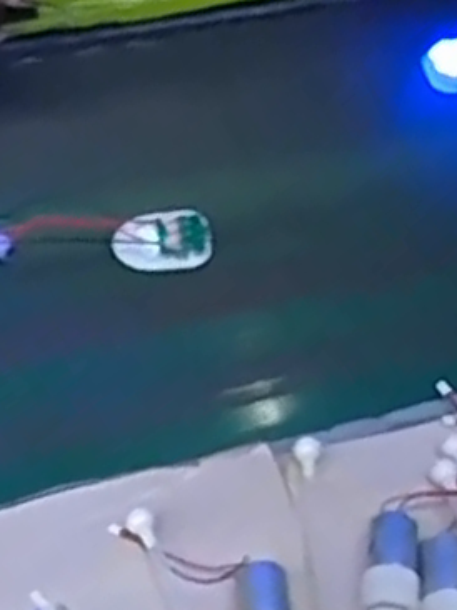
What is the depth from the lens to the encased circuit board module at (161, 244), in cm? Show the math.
Edges: (110, 248), (212, 236)
Physical span parallel to the image plane ≈ 6.4 cm
Apparent span = √((212 - 110)² + (248 - 236)²) = 103 px
Focal length ≈ 1080 px
Depth = focal length × physical span / apparent span = 1080 × 6.4 / 103 = 67.1 cm
